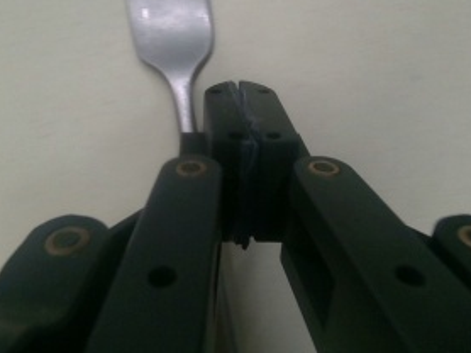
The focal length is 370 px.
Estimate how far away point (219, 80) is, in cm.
10.9
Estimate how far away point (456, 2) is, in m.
0.119
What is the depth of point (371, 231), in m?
0.063
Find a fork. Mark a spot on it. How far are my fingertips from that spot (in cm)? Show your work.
Where the fingertips would meet: pixel (228, 133), depth ≈ 10.8 cm
Fork: pixel (170, 22), depth ≈ 11.0 cm
Forward = object depth − fingertip depth = 11.0 − 10.8 = 0.2 cm
Right of the fingertips ≈ -1.7 cm
Down from the fingertips ≈ -3.3 cm
Straight-line distance = √(forward² + right² + down²) = √(0.2² + (-1.7)² + (-3.3)²) = 3.7 cm
